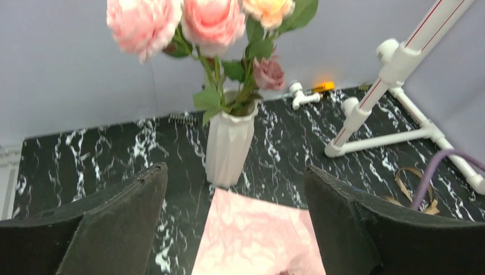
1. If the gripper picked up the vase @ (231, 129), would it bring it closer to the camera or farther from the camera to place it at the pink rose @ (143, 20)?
closer
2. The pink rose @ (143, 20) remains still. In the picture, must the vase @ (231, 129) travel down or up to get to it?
up
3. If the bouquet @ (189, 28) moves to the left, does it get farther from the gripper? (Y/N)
Y.
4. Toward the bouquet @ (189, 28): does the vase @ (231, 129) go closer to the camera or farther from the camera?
closer
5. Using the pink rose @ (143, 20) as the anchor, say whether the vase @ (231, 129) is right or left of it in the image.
right
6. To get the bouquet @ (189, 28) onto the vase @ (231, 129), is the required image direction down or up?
down
